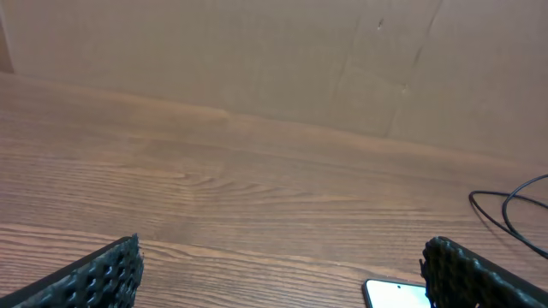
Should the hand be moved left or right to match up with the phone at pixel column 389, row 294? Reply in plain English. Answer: From the hand's current position, the phone at pixel column 389, row 294 is to the right.
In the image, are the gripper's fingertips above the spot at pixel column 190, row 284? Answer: Yes.
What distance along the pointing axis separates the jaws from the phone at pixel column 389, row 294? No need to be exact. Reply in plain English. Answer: The approach depth from the fingertips to the phone at pixel column 389, row 294 is about 12 cm.
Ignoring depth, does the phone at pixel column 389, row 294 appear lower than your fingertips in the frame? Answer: Yes.
